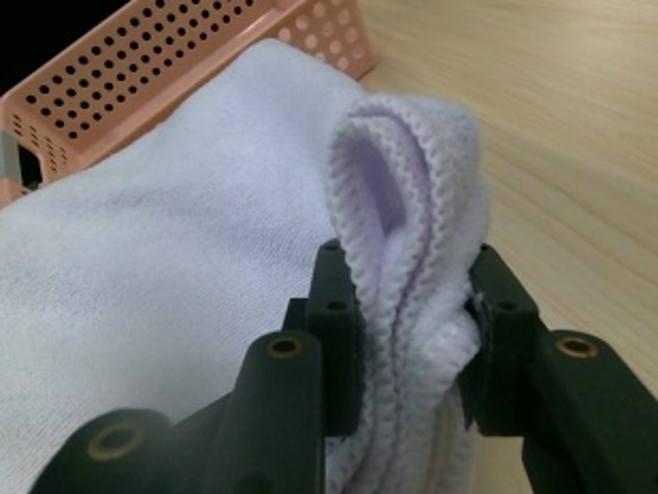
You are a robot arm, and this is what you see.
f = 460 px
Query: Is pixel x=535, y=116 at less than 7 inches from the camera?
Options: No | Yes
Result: No
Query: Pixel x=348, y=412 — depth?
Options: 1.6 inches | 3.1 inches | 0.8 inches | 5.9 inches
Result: 3.1 inches
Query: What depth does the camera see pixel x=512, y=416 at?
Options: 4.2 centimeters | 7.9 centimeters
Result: 7.9 centimeters
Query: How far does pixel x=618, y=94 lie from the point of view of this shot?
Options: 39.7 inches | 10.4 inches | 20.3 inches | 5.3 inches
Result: 10.4 inches
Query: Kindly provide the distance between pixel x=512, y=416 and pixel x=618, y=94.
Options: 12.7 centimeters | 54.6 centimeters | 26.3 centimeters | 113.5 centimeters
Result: 26.3 centimeters
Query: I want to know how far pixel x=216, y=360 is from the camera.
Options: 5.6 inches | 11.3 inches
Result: 5.6 inches
